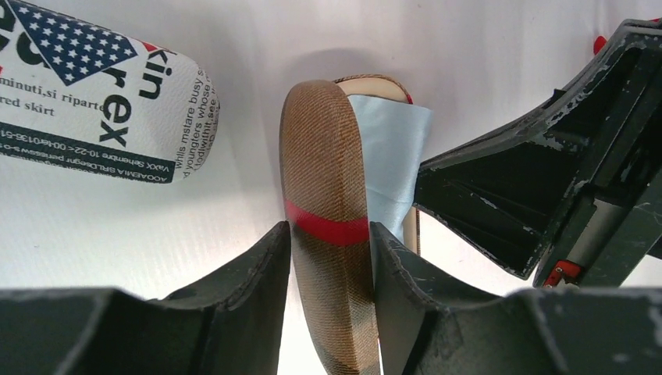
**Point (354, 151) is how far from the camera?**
0.115 m

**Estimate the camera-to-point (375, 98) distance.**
0.174 m

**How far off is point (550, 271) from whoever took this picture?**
0.136 m

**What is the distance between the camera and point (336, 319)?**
0.129 m

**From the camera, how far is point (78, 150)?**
0.136 m

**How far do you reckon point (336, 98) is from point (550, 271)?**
0.110 m

